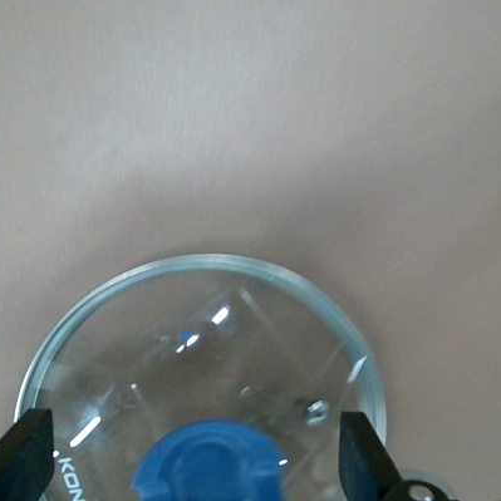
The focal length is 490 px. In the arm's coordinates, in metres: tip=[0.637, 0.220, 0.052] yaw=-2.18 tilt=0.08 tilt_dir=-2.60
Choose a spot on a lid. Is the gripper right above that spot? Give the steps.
Lid: pixel (199, 338)
Spot straight below the gripper: (197, 357)
Error right in the picture: about 0.001 m
Error up in the picture: about 0.009 m
Picture right, in the arm's axes = (cos(yaw), sin(yaw)) = (cos(-2.18), sin(-2.18)) = (-0.572, -0.820)
Picture up, in the arm's axes = (-sin(yaw), cos(yaw)) = (0.820, -0.572)
Move = error right * picture right + error up * picture up = 0.001 * (-0.572, -0.820) + 0.009 * (0.820, -0.572) = (0.007, -0.006) m
Target = tip + move = (0.637, 0.220) + (0.007, -0.006) = (0.644, 0.214) m
Distance to move = sqrt(0.007^2 + (-0.006)^2) = 0.009 m
Lined up (within 0.02 m)? 0.009 < 0.02, so yes
